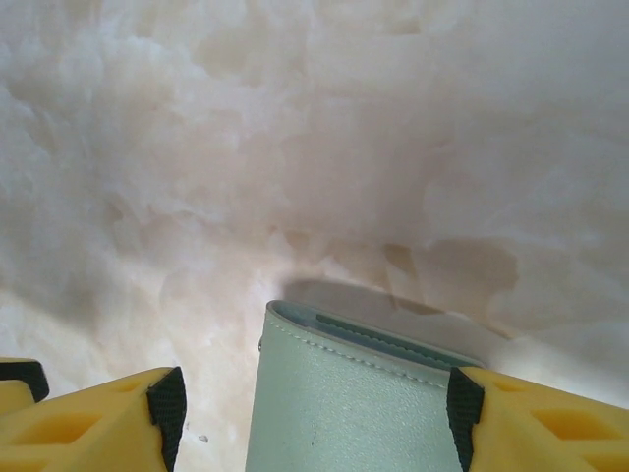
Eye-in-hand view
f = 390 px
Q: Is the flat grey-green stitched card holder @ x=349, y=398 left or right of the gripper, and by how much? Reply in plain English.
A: Maybe 1.0 centimeters to the right.
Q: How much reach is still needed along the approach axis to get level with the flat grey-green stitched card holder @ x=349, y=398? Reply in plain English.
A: About 1.5 centimeters, forward only.
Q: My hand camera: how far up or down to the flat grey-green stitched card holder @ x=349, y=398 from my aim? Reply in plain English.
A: The flat grey-green stitched card holder @ x=349, y=398 is 2.1 centimeters down.
